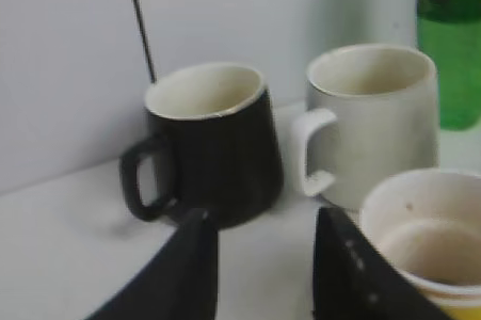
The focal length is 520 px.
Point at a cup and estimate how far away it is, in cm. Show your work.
Location: (211, 144)
Edges: (119, 163), (275, 134)
Size in the image = √((275 - 119)² + (163 - 134)²) = 159 px
Actual size ≈ 10.3 cm
Distance from the camera = focal length · actual size / size in the image = 520 · 10.3 / 159 = 33.7 cm
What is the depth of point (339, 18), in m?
0.49
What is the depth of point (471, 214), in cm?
23.2
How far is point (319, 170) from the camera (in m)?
0.35
